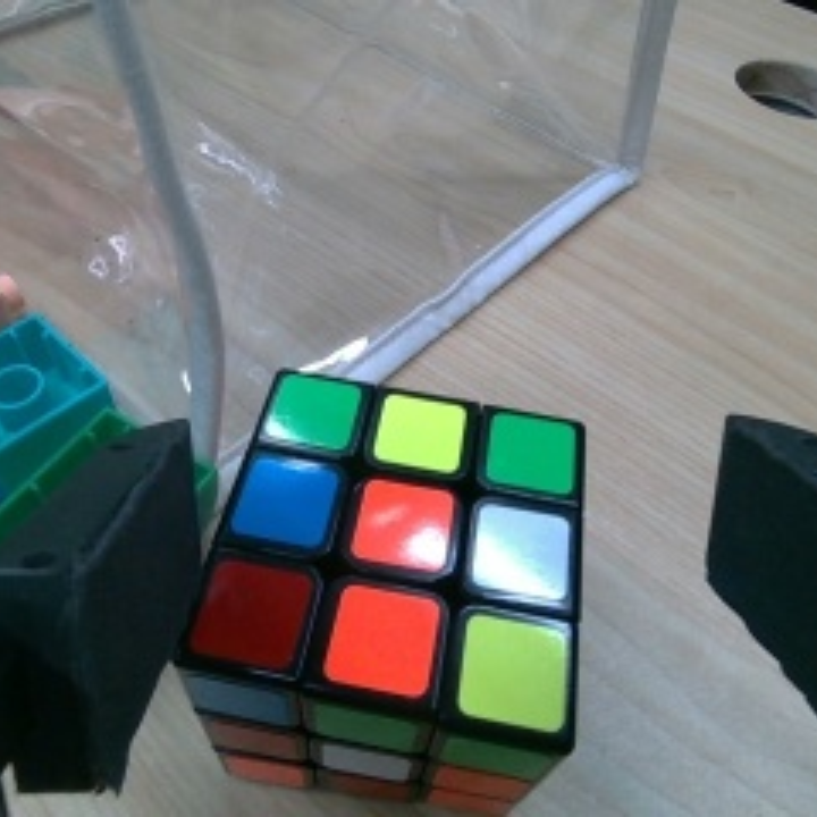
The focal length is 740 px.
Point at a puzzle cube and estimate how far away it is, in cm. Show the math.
Pixel: (393, 573)
Opposite edges: (210, 565), (573, 626)
Size in pixels = √((573 - 210)² + (626 - 565)²) = 368 px
Actual size ≈ 5.1 cm
Depth = focal length · actual size / size in pixels = 740 · 5.1 / 368 = 10.3 cm
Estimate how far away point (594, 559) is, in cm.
17.6
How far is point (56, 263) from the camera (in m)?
0.227
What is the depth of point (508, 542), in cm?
11.2
